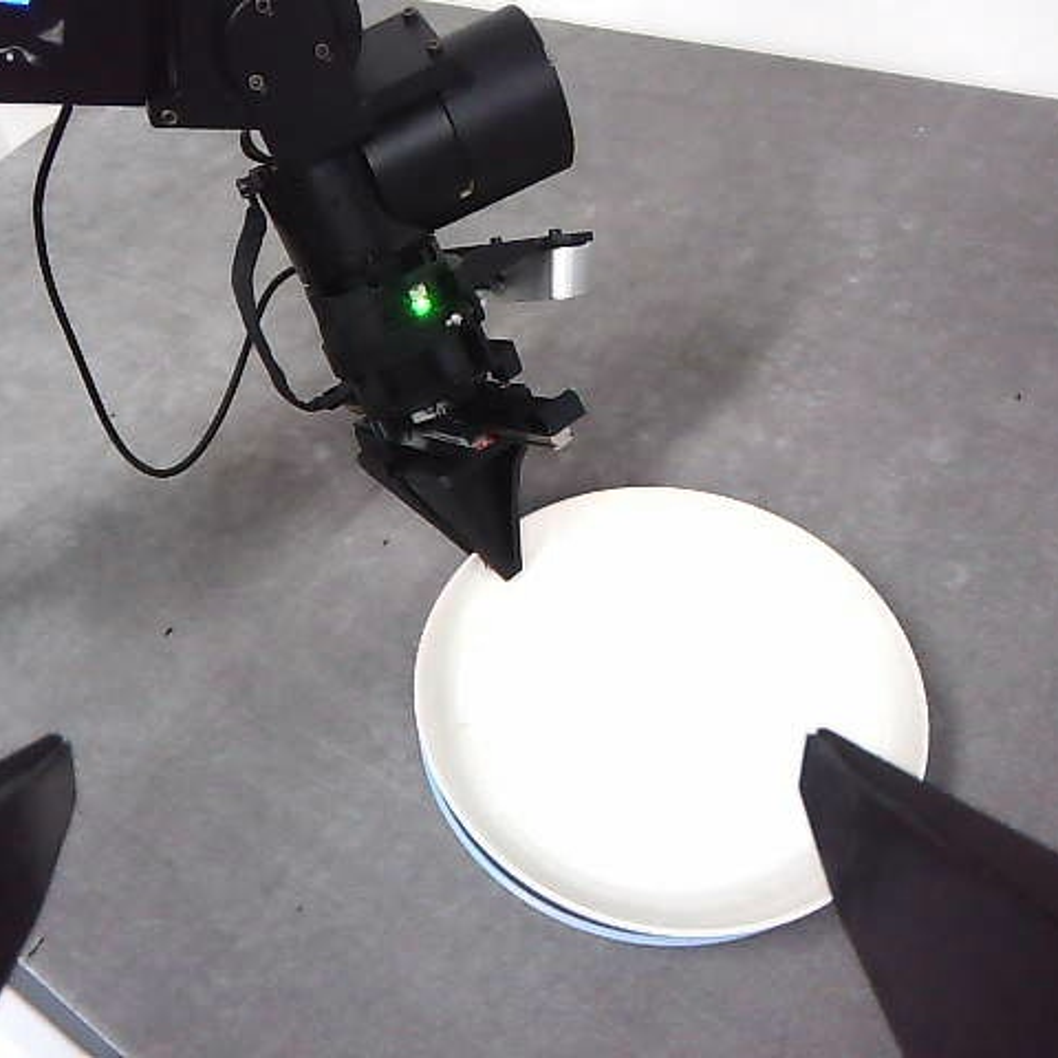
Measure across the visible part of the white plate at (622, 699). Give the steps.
Real size ~ 20.1 cm
Opposite edges: (530, 887), (796, 527)
Size in the image = sqrt((796 - 530)**2 + (887 - 527)**2) = 448 px
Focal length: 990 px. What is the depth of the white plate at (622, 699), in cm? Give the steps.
Distance = focal length * real size / size in the image = 990 * 20.1 / 448 = 44.4 cm
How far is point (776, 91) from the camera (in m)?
0.736
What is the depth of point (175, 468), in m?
0.582
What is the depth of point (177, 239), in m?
0.738
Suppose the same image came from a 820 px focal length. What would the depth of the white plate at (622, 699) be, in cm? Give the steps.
Distance = focal length * real size / size in the image = 820 * 20.1 / 448 = 36.8 cm
